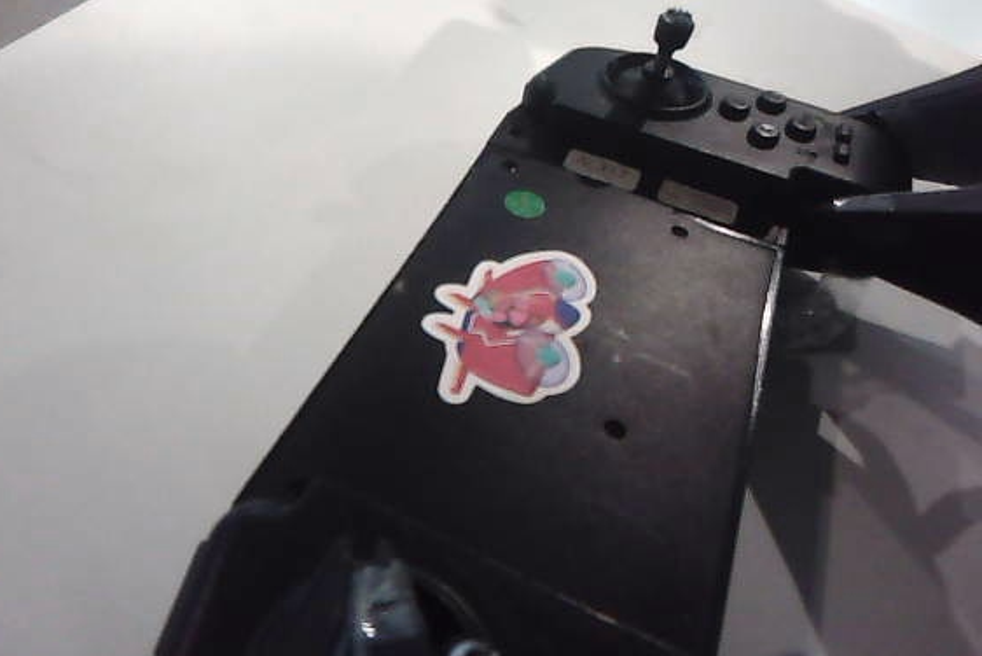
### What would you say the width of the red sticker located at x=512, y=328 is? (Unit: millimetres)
34

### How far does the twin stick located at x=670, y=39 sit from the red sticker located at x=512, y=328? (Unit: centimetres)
9.7

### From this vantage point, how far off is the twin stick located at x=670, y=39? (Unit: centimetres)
21.0

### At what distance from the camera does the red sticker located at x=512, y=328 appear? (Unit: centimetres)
16.4

